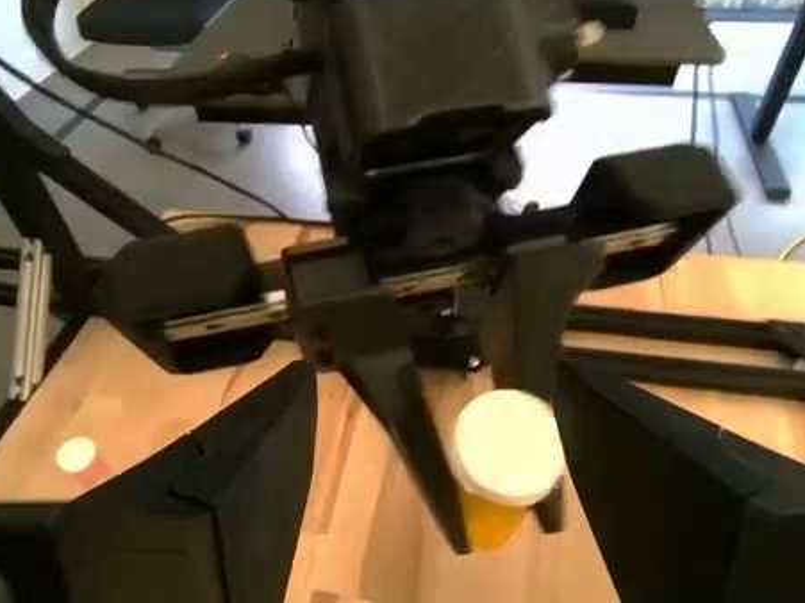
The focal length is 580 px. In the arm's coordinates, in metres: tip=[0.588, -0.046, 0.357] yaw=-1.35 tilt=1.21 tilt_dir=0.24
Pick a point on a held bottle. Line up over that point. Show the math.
Held bottle: pixel (504, 470)
Where the gripper would land: (440, 481)
Error right in the image ≈ 0.014 m
Error up in the image ≈ 0.000 m
Image right, in the arm's axes = (cos(yaw), sin(yaw)) = (cos(-1.35), sin(-1.35)) = (0.219, -0.976)
Image up, in the arm's axes = (-sin(yaw), cos(yaw)) = (0.976, 0.219)
Move = error right · image right + error up · image up = 0.014 · (0.219, -0.976) + 0.000 · (0.976, 0.219) = (0.003, -0.014) m
Goal = tip + move = (0.588, -0.046) + (0.003, -0.014) = (0.591, -0.060) m
Length of the move = √(0.003² + (-0.014)²) = 0.014 m
Lined up before the move (within 0.02 m)? 0.014 < 0.02, so yes
